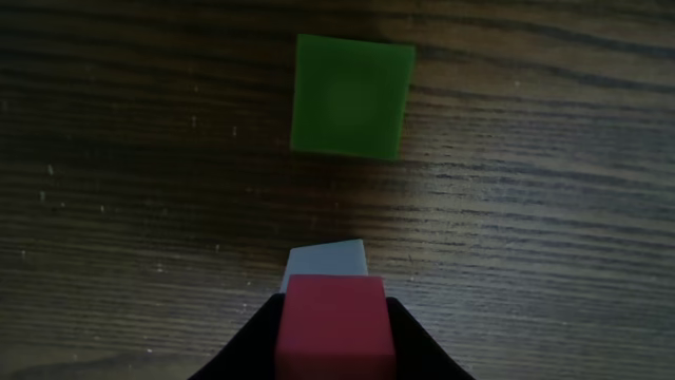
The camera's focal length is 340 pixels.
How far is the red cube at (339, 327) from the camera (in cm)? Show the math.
True size ≈ 2.4 cm
Edges: (280, 327), (389, 327)
Apparent size = 389 − 280 = 109 px
Depth = focal length × true size / apparent size = 340 × 2.4 / 109 = 7.5 cm
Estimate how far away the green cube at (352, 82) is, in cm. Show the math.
True size ≈ 2.5 cm
Edges: (345, 154), (356, 41)
Apparent size = √((356 − 345)² + (154 − 41)²) = 114 px
Depth = focal length × true size / apparent size = 340 × 2.5 / 114 = 7.5 cm
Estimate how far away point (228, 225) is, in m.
0.119
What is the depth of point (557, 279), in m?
0.123
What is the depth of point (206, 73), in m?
0.101
